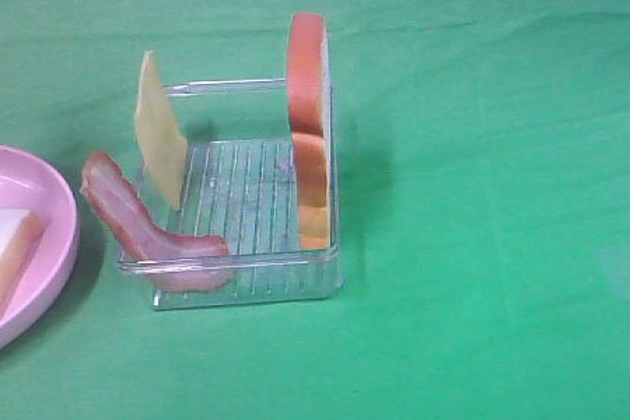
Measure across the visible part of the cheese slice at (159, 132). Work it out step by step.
Real size ≈ 9.2 cm
Opposite edges: (140, 71), (180, 199)
Apparent size = √((180 − 140)² + (199 − 71)²) = 134 px
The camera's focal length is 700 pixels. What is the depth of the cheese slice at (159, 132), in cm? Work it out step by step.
Distance = focal length × real size ÷ apparent size = 700 × 9.2 ÷ 134 = 48.1 cm
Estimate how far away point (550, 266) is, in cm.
48.2
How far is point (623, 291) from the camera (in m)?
0.47
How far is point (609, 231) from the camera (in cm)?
50.4
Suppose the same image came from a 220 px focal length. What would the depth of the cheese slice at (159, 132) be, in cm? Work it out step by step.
Distance = focal length × real size ÷ apparent size = 220 × 9.2 ÷ 134 = 15.1 cm
